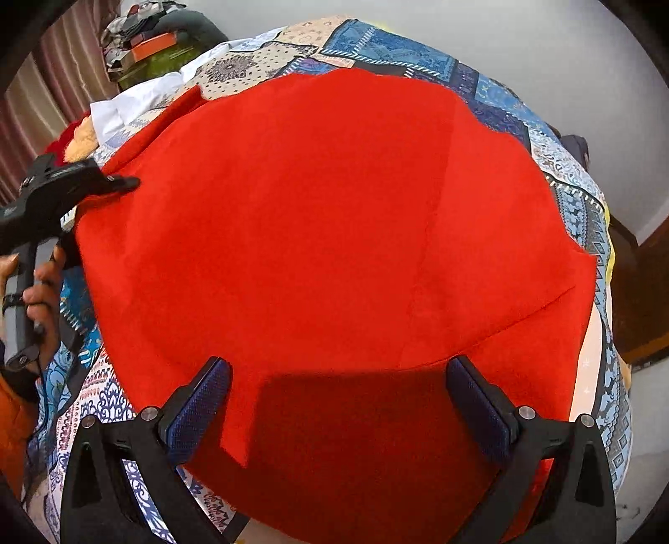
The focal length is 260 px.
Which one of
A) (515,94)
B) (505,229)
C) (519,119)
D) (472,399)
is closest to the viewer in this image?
(472,399)

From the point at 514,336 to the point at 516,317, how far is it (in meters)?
0.012

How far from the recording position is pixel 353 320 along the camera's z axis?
4.63 inches

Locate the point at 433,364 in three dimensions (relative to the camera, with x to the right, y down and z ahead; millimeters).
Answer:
(43, 37, 107)

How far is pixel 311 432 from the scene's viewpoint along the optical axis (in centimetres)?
9.6

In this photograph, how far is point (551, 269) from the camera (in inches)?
4.57

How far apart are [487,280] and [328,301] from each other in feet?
0.273

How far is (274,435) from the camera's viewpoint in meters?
0.096

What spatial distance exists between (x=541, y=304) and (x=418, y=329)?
0.260 feet

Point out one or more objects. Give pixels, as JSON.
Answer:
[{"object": "patchwork bedspread", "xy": [585, 209]}, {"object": "white pillow", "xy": [125, 104]}, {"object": "large red garment", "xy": [325, 234]}]

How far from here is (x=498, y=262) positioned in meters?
0.121

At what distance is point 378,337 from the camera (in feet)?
0.372

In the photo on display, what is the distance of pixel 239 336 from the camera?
11.9 cm

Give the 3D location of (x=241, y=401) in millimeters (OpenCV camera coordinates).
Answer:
(-45, 55, 104)

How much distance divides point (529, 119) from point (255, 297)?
495 mm

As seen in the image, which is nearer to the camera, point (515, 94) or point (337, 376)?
point (337, 376)

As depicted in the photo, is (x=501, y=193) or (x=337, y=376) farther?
(x=501, y=193)

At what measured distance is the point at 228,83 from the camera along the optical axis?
32.3 cm
